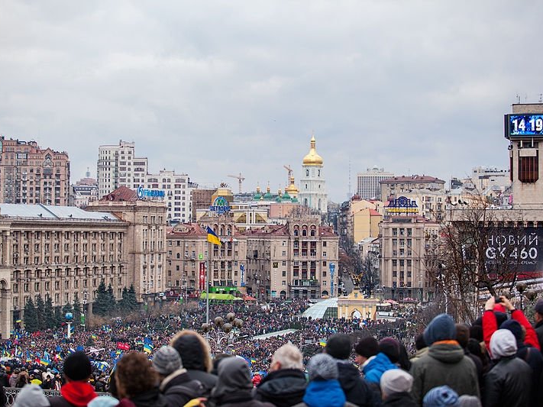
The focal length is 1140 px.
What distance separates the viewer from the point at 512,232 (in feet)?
177

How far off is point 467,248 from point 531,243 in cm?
1021

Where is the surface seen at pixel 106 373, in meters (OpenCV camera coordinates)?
(-4.49, 4.64, 30.90)

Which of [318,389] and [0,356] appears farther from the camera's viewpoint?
[0,356]

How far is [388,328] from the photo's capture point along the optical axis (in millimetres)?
70137

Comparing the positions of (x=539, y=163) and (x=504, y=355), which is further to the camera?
(x=539, y=163)

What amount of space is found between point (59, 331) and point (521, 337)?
66222 mm

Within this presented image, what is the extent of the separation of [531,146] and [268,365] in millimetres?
25476

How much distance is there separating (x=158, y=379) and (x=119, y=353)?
1403 inches

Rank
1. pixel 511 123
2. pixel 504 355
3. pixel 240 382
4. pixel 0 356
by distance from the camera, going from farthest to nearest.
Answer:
pixel 511 123
pixel 0 356
pixel 504 355
pixel 240 382

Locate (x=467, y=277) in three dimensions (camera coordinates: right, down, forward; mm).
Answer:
(7354, 2776, 42544)

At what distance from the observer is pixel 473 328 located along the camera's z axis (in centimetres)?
1464

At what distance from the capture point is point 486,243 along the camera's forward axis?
146ft

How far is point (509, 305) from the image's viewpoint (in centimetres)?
1457

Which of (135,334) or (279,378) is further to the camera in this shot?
(135,334)

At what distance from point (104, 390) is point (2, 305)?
57.2 m

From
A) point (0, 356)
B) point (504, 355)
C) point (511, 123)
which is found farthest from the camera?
point (511, 123)

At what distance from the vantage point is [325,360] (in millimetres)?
10767

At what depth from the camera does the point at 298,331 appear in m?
68.7

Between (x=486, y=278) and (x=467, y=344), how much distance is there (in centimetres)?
2513

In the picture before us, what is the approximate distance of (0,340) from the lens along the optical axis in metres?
72.5

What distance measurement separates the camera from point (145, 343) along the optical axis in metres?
51.5

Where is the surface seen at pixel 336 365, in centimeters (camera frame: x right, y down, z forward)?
(63, 156, 1094)
